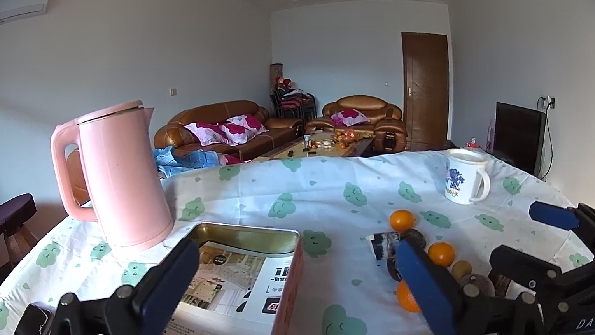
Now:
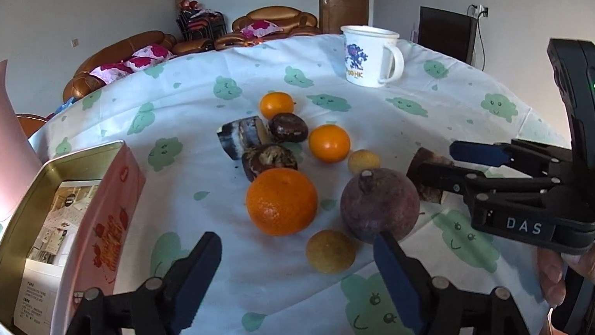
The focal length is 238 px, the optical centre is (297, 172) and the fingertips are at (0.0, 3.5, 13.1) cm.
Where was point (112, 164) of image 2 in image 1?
[295, 251]
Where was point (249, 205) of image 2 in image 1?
[398, 293]
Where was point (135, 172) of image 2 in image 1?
[302, 257]
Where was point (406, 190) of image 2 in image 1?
[489, 287]
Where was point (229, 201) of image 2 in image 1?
[378, 289]
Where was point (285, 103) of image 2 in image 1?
[409, 220]
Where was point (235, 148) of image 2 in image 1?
[383, 253]
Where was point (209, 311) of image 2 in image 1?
out of view
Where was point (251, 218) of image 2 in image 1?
[398, 301]
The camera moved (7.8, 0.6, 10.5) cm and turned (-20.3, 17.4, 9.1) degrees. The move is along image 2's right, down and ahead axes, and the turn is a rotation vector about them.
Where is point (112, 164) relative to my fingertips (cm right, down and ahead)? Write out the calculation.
Match in image 1: (295, 251)
Lens distortion: too large to triangulate
Depth by eye ≈ 15.0 cm
Right of the camera ≈ -14.9 cm
Down from the camera ≈ -0.6 cm
Offset = (right, down, depth) - fingertips = (-14.9, -0.6, 15.0) - (0.0, 3.5, 13.1) = (-14.9, -4.1, 1.9) cm
Between the fingers? no
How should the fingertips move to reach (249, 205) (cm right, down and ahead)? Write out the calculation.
Match in image 1: (398, 293)
Lens distortion: too large to triangulate
Depth by eye ≈ 14.4 cm
Right of the camera = (x - centre x) * depth / focal length = (249 - 297) * 14.4 / 238 = -2.9 cm
Down from the camera = (y - centre y) * depth / focal length = (205 - 172) * 14.4 / 238 = 2.0 cm
Offset = (right, down, depth) - fingertips = (-2.9, 2.0, 14.4) - (0.0, 3.5, 13.1) = (-2.9, -1.5, 1.3) cm
Between the fingers? no
